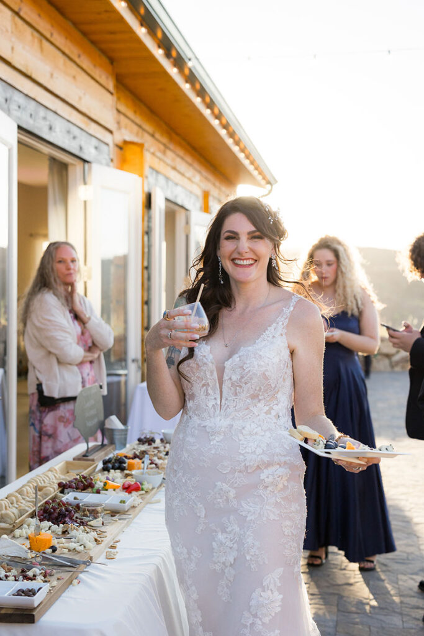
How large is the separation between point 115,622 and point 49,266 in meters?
3.26

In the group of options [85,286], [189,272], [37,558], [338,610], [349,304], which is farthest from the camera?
[85,286]

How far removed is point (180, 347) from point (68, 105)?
138 inches

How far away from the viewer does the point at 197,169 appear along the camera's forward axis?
8.98 meters

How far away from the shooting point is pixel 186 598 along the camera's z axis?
6.85 feet

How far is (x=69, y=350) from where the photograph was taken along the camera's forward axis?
173 inches

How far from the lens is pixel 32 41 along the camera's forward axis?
4.27m

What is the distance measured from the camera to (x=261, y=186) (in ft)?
37.2

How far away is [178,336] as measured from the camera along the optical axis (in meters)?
1.96

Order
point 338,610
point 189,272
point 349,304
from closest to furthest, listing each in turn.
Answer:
point 189,272 < point 338,610 < point 349,304

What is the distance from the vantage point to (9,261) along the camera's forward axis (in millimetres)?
4004

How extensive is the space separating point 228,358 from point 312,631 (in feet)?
2.97

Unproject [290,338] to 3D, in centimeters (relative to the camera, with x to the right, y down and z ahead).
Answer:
(26, 7, 217)

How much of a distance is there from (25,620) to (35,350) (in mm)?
3056

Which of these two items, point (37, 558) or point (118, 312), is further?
point (118, 312)

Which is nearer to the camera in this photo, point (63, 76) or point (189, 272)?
point (189, 272)

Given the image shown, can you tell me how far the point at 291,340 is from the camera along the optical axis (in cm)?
217

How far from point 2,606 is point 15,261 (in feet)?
9.40

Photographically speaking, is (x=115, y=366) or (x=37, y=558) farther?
(x=115, y=366)

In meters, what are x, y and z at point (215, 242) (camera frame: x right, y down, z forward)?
(0.01, -0.28, 2.41)

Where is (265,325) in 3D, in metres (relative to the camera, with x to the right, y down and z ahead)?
(0.18, 0.02, 2.21)

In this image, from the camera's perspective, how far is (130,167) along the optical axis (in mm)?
6344

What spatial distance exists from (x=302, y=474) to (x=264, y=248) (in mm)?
769
